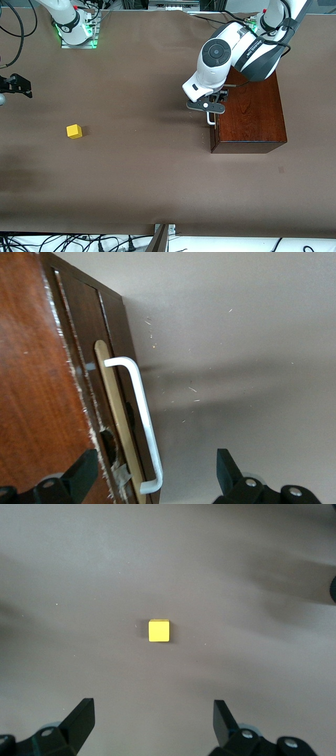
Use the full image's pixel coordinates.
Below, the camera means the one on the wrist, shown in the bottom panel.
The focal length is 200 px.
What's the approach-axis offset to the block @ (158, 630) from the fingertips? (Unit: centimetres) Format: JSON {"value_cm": 33.7}
